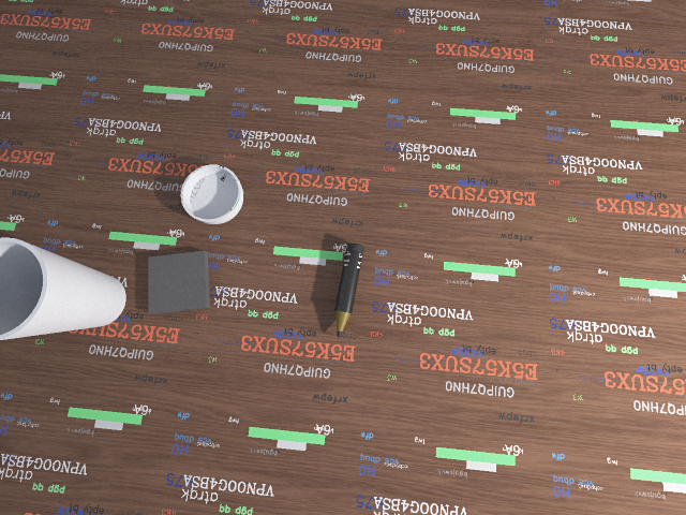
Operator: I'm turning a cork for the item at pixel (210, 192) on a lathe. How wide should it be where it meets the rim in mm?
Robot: 55 mm
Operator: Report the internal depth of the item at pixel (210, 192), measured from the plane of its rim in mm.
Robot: 13 mm
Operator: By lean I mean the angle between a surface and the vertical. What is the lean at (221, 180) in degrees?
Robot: 89°
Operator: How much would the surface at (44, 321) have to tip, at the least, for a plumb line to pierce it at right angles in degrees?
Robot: 84°
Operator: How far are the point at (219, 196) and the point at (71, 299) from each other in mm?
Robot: 156 mm
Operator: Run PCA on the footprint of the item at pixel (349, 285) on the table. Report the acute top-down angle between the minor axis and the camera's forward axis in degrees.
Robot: 79°
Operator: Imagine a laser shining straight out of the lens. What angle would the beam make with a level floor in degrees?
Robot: 78°
